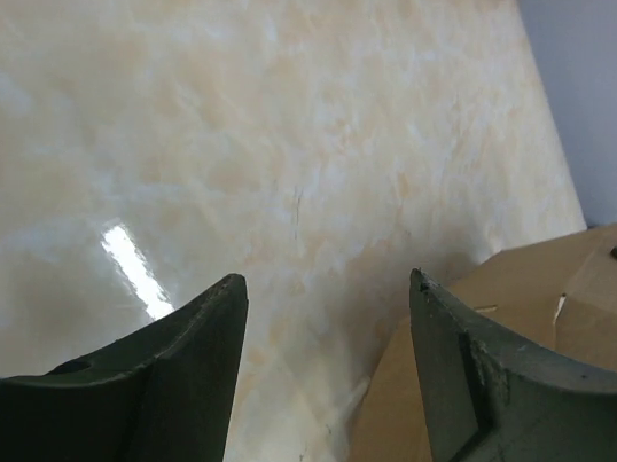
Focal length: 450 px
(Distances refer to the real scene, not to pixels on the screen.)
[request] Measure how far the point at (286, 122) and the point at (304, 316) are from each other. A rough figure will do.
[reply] approximately 11 centimetres
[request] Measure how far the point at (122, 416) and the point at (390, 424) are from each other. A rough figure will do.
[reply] approximately 20 centimetres
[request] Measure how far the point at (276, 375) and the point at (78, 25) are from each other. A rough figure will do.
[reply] approximately 19 centimetres
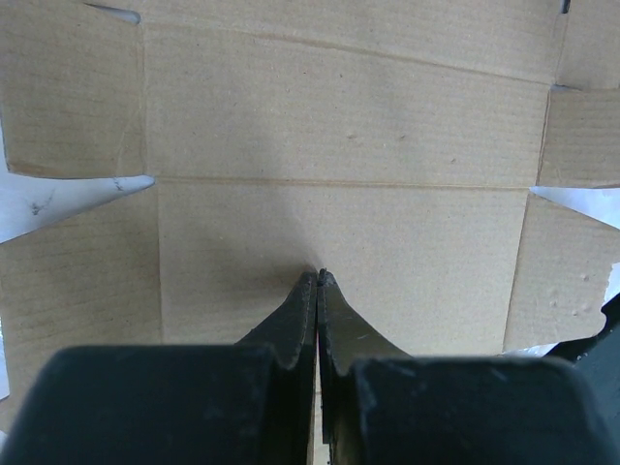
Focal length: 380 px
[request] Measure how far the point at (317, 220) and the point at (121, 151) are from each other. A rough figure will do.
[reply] approximately 7 centimetres
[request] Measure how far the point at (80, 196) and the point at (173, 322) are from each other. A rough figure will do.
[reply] approximately 5 centimetres
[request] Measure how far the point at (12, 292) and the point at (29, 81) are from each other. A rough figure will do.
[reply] approximately 6 centimetres
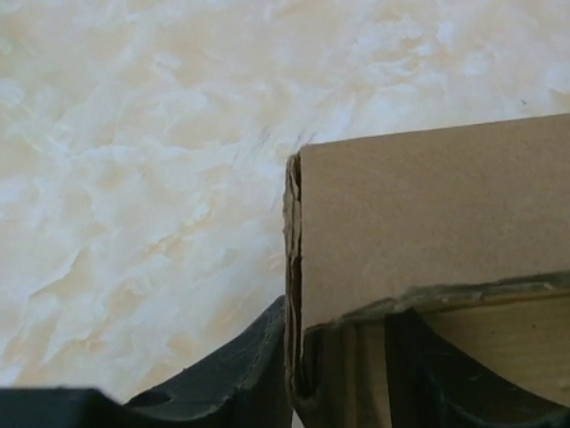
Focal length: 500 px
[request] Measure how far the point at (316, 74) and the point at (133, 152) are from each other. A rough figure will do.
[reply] approximately 9 centimetres
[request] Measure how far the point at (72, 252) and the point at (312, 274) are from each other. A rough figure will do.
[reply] approximately 14 centimetres
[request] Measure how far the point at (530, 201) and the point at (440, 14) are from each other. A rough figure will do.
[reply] approximately 15 centimetres
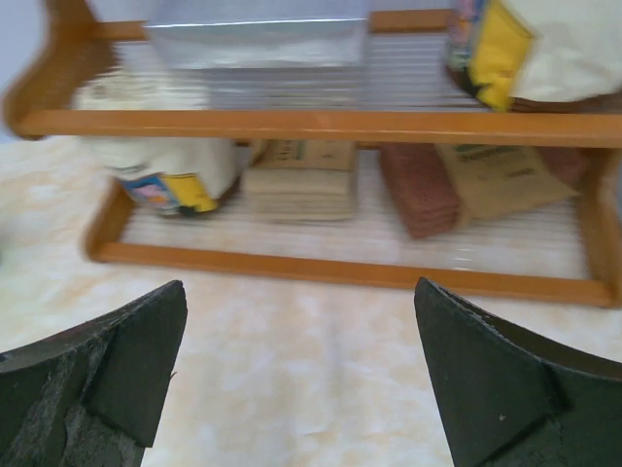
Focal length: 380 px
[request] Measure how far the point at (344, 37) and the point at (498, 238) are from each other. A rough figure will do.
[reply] approximately 23 centimetres
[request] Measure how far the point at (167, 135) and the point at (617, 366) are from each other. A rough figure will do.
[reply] approximately 29 centimetres
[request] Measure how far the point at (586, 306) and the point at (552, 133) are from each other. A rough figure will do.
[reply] approximately 18 centimetres
